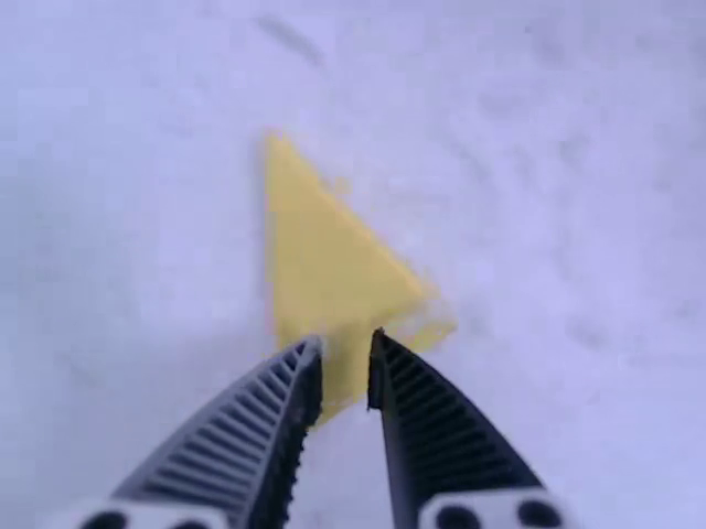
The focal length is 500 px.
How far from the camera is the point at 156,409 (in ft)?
0.524

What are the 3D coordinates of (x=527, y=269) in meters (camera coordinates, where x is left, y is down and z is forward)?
(-0.047, 0.002, 0.134)

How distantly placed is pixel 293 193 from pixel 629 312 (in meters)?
0.098

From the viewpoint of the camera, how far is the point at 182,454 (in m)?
0.087

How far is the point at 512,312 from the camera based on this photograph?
0.140 metres

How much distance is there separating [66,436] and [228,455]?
110mm

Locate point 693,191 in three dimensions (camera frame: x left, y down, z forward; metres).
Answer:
(-0.085, -0.018, 0.125)

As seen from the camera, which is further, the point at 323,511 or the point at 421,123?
the point at 323,511

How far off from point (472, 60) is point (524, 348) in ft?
0.265

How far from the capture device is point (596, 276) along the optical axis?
0.135 metres

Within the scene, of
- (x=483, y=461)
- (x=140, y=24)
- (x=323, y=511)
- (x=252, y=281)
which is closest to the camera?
(x=483, y=461)

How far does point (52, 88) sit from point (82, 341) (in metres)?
0.072

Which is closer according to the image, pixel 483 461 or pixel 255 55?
pixel 483 461

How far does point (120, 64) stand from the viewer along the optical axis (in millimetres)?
116

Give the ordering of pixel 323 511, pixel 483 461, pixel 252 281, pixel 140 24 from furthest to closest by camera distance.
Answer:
1. pixel 323 511
2. pixel 252 281
3. pixel 140 24
4. pixel 483 461

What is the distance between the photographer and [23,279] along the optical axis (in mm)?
141

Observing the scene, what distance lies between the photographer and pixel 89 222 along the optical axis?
133mm

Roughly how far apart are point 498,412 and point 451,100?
9.5cm

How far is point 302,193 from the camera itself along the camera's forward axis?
0.125 m

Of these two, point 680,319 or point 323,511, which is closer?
point 680,319

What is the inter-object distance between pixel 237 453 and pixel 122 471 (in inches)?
4.30

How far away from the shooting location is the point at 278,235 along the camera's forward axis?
0.418 ft

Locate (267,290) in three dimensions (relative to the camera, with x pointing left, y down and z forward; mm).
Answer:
(24, 7, 140)
